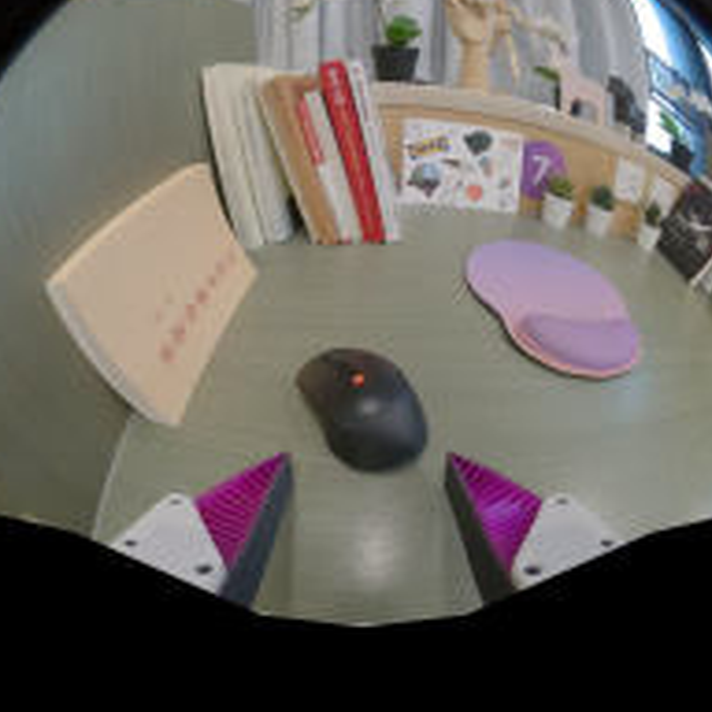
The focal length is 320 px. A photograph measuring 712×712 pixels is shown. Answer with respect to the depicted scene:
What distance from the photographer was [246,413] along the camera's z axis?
242 mm

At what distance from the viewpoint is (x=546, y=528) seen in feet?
0.259

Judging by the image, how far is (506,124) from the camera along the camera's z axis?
1.287 feet

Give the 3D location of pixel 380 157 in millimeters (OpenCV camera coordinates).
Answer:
(27, -228, 325)

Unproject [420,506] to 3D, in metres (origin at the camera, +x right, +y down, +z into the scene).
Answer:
(0.041, 0.097, 0.190)

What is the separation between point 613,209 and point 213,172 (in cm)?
66.4

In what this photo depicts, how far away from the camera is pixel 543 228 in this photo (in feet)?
1.491

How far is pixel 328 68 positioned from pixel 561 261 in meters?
0.391

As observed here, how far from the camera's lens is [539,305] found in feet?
1.014

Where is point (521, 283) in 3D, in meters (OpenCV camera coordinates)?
(0.192, -0.082, 0.337)

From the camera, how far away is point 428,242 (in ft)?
1.344

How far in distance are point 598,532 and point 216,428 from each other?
0.246 m

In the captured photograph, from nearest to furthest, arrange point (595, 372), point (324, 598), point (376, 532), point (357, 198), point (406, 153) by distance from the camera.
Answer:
point (324, 598) → point (376, 532) → point (595, 372) → point (357, 198) → point (406, 153)

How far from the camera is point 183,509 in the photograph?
3.67 inches

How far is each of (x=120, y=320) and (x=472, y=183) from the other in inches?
21.19

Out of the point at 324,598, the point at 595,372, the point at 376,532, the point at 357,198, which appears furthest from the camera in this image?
the point at 357,198

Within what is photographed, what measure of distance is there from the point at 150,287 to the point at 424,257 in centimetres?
30.8

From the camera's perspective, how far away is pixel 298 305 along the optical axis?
327 millimetres

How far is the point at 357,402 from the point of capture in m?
0.202

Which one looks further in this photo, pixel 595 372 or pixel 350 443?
pixel 595 372

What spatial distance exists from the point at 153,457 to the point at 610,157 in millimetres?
805

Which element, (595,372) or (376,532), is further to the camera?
(595,372)

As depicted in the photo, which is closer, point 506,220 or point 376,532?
point 376,532
